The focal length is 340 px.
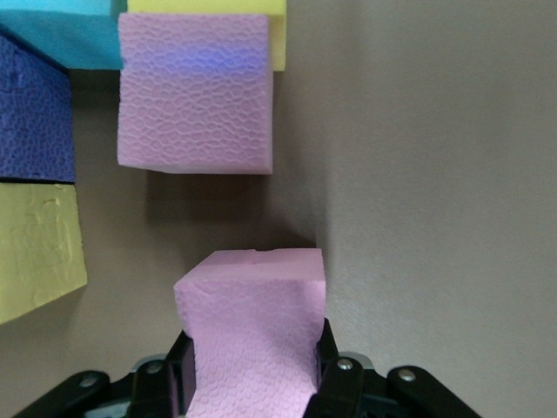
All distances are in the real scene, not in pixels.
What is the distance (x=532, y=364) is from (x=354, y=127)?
0.585ft

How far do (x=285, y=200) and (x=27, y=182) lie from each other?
5.16 inches

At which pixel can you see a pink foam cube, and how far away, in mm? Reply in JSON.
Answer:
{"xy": [251, 335], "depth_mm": 132}

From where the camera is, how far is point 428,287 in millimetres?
199

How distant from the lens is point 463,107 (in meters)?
0.196

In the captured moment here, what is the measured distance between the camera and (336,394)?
9.5 cm

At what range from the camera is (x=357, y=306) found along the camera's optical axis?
19.9 centimetres

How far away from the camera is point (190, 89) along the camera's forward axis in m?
0.135

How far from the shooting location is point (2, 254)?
14.1cm

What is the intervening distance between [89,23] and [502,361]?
0.281m

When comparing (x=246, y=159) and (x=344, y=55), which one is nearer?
(x=246, y=159)

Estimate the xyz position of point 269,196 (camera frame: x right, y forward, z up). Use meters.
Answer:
(-0.007, 0.197, 0.008)

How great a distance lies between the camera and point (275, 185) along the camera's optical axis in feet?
0.646

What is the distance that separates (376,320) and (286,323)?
0.090 m

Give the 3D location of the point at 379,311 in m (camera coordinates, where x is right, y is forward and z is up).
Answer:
(0.059, 0.200, -0.060)

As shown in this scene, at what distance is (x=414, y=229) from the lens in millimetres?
198

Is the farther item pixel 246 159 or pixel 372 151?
pixel 372 151
